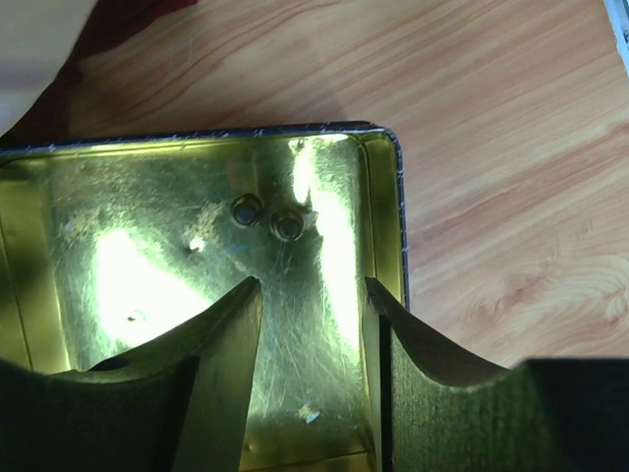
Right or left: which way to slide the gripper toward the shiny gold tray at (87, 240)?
Left

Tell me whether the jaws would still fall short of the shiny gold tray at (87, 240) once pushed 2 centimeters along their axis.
Yep

